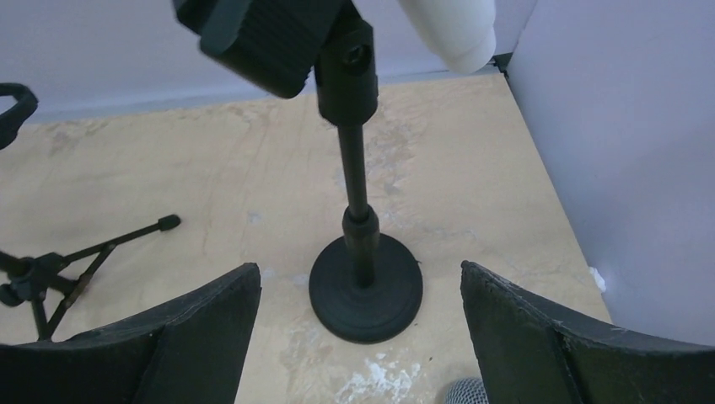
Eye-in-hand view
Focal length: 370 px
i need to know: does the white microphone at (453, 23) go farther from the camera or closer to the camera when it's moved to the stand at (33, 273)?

farther

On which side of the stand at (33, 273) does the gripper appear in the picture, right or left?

right

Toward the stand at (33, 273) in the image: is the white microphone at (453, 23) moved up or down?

down

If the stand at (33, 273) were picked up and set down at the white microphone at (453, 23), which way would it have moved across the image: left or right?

right

